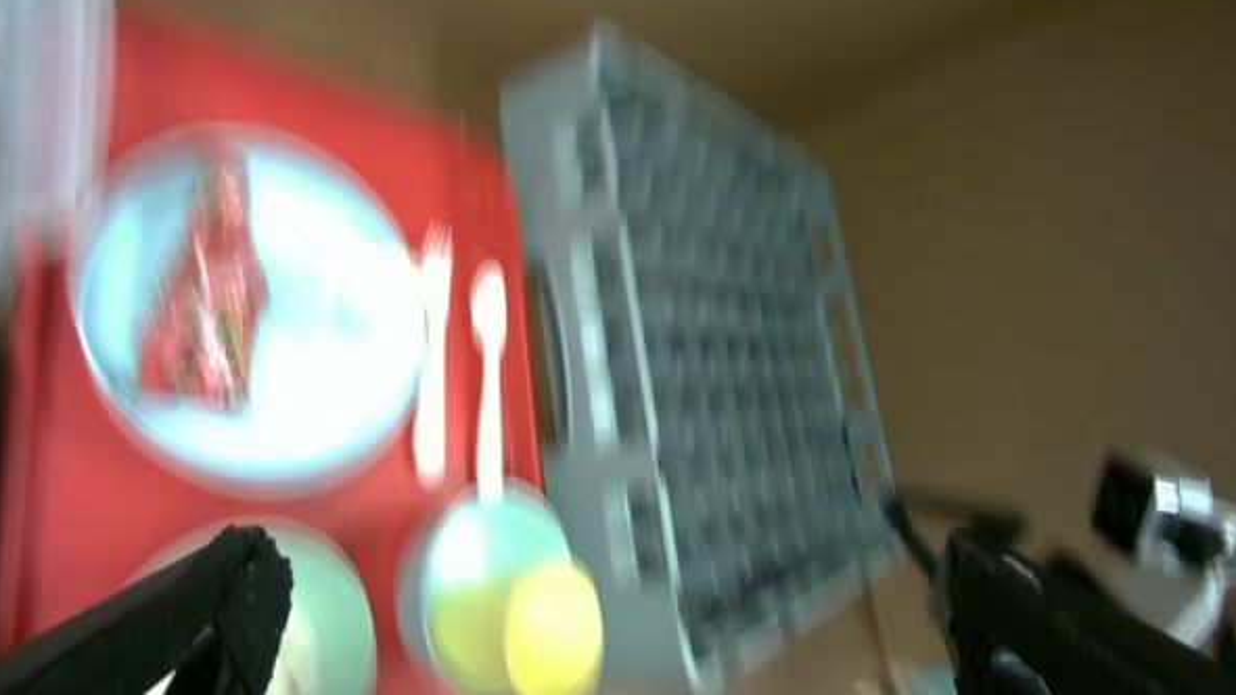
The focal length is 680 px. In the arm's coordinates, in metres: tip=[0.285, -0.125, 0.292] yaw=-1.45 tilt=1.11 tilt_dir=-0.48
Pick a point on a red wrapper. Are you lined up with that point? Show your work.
Red wrapper: at (199, 335)
Where the gripper would land if lowered vertically: (56, 570)
Offset right in the picture ≈ 0.028 m
Offset up in the picture ≈ 0.109 m
Picture right, in the arm's axes = (cos(yaw), sin(yaw)) = (cos(-1.45), sin(-1.45)) = (0.121, -0.993)
Picture up, in the arm's axes = (-sin(yaw), cos(yaw)) = (0.993, 0.121)
Move = offset right × picture right + offset up × picture up = 0.028 × (0.121, -0.993) + 0.109 × (0.993, 0.121) = (0.112, -0.015) m
Goal = tip + move = (0.285, -0.125) + (0.112, -0.015) = (0.397, -0.140) m
Distance to move = √(0.112² + (-0.015)²) = 0.113 m
Lined up (within 0.02 m)? 0.113 ≥ 0.02, so no
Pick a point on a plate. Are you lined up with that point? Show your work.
Plate: at (339, 352)
Where the gripper would land if lowered vertically: (56, 570)
Offset right in the picture ≈ 0.106 m
Offset up in the picture ≈ 0.124 m
Picture right, in the arm's axes = (cos(yaw), sin(yaw)) = (cos(-1.45), sin(-1.45)) = (0.121, -0.993)
Picture up, in the arm's axes = (-sin(yaw), cos(yaw)) = (0.993, 0.121)
Move = offset right × picture right + offset up × picture up = 0.106 × (0.121, -0.993) + 0.124 × (0.993, 0.121) = (0.136, -0.090) m
Goal = tip + move = (0.285, -0.125) + (0.136, -0.090) = (0.421, -0.215) m
Distance to move = √(0.136² + (-0.090)²) = 0.163 m
Lined up (within 0.02 m)? 0.163 ≥ 0.02, so no
